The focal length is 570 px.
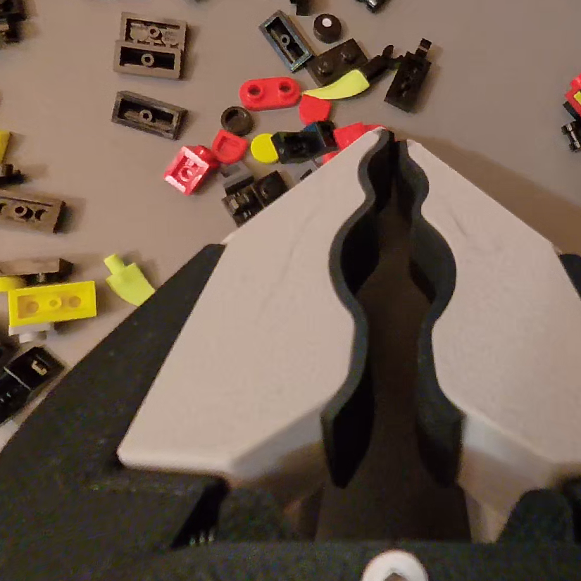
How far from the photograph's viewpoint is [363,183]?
0.11m

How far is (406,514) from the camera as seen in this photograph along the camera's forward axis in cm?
14.4

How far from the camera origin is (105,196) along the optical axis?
14.9 cm

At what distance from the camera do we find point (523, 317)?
0.08 meters

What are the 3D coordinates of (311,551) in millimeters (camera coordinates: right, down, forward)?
(3, 23, 58)

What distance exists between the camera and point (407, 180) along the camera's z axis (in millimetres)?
118

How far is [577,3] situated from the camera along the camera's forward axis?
0.16 m

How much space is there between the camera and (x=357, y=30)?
155 mm

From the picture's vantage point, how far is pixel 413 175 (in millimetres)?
116

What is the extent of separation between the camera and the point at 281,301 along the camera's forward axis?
89mm
